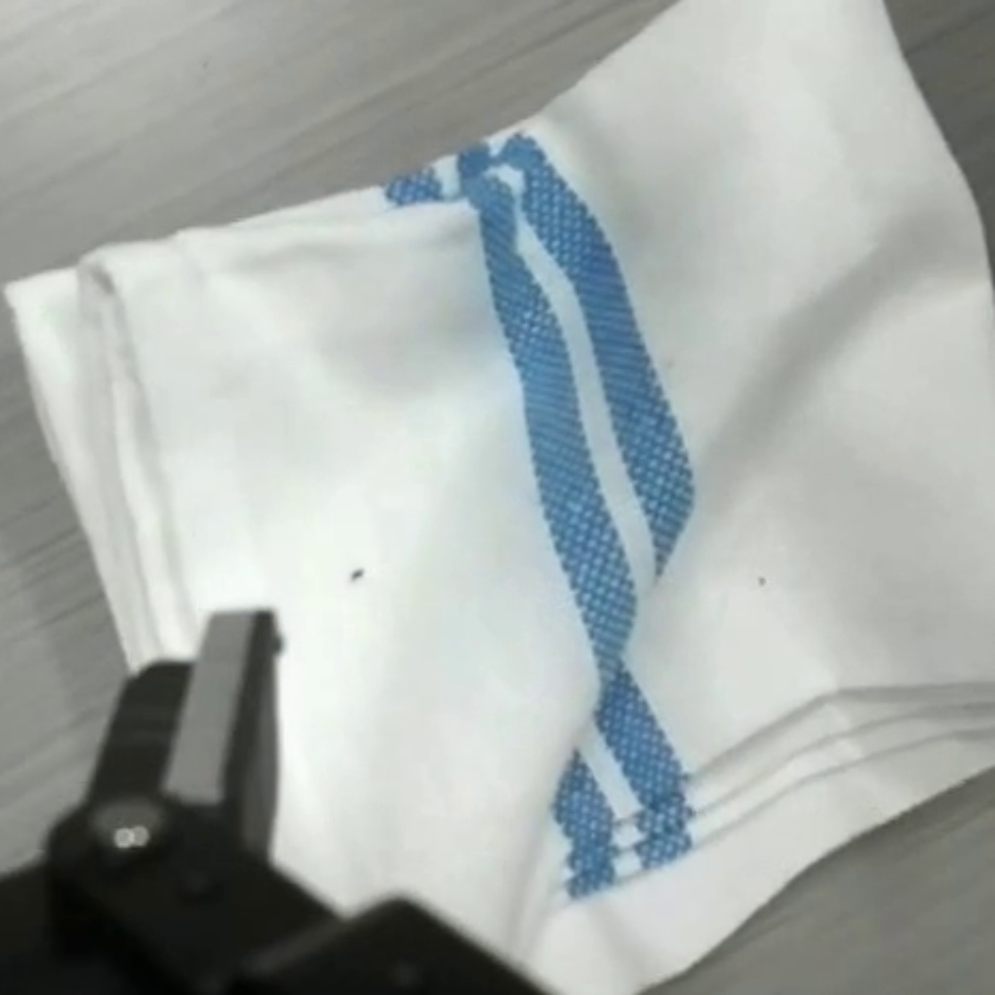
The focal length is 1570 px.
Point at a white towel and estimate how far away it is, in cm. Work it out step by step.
Position in the image: (549, 413)
Edge pixels: (430, 168), (768, 898)
Size in the image = sqrt((768 - 430)^2 + (898 - 168)^2) = 804 px
True size: about 14.4 cm
Depth = focal length * true size / size in the image = 1570 * 14.4 / 804 = 28.1 cm
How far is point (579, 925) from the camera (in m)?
0.274
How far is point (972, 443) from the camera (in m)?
0.268
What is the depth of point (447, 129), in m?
0.288
